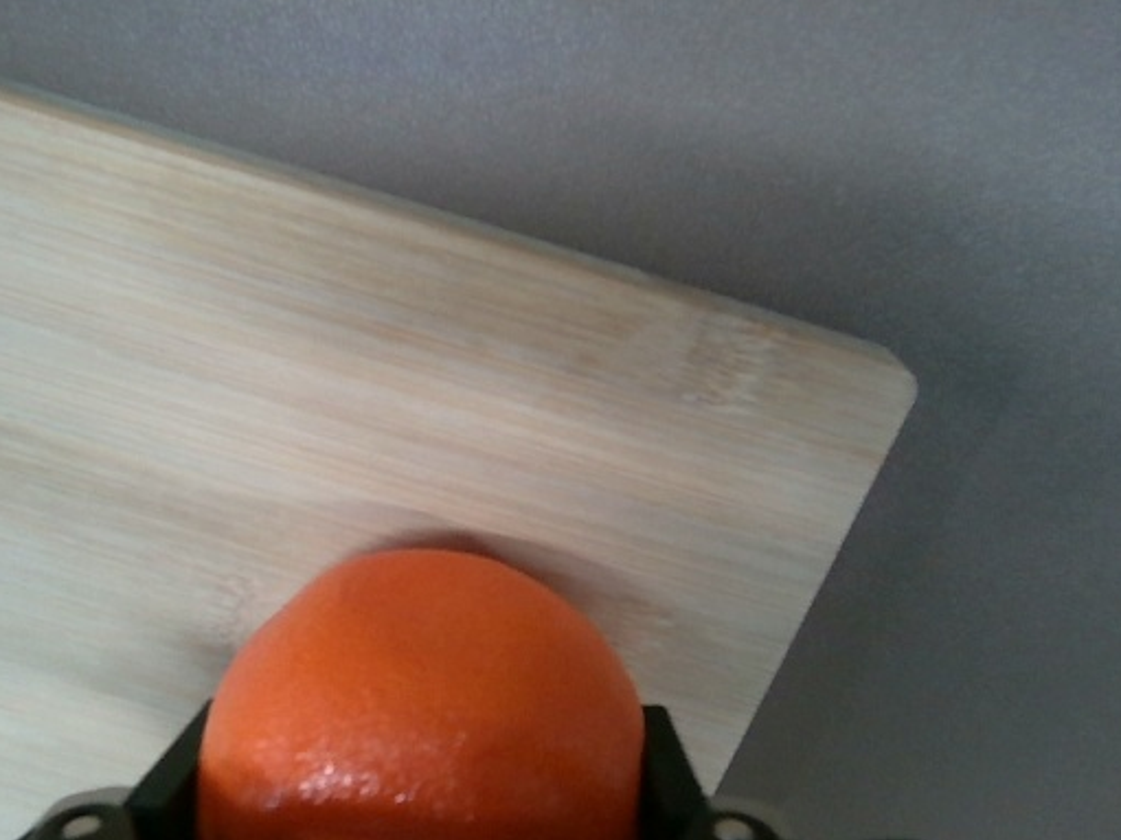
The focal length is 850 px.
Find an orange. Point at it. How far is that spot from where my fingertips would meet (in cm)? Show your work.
Where the fingertips would meet: pixel (436, 767), depth ≈ 16.4 cm
Orange: pixel (422, 753), depth ≈ 11.3 cm
Forward = object depth − fingertip depth = 11.3 − 16.4 = -5.1 cm
Right of the fingertips ≈ 0.1 cm
Down from the fingertips ≈ -2.1 cm
Total distance = √(forward² + right² + down²) = √((-5.1)² + 0.1² + (-2.1)²) = 5.5 cm
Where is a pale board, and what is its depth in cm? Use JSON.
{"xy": [115, 376], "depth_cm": 14.8}
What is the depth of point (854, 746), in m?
0.182
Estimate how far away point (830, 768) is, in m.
0.185
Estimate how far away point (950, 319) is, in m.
0.147
